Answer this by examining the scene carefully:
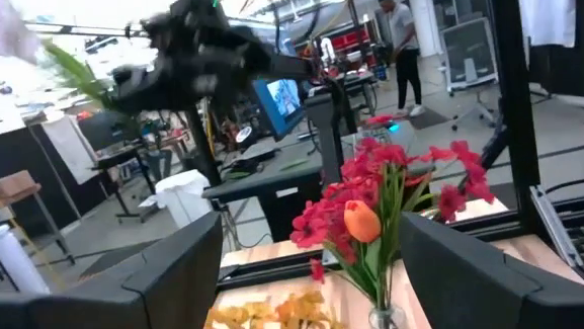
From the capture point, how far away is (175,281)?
0.07 metres

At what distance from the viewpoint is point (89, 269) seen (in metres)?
3.29

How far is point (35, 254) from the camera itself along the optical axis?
369.9 cm

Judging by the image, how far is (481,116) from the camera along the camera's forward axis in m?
3.69

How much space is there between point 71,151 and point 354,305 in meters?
4.90

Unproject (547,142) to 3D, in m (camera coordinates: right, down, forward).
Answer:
(2.135, -0.186, 2.788)

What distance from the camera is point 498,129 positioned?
62.7 centimetres

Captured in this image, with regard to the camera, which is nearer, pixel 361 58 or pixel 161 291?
pixel 161 291

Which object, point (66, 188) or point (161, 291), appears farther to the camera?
point (66, 188)

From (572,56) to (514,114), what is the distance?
3536mm

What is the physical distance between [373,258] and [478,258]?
323 mm

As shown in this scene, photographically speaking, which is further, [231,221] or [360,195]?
[231,221]

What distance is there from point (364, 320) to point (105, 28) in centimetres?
428.5

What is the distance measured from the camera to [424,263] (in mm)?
90

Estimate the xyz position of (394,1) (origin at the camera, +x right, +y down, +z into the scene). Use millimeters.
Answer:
(1284, -2053, 4169)

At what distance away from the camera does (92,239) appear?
161.64 inches

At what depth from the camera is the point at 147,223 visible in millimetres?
4086
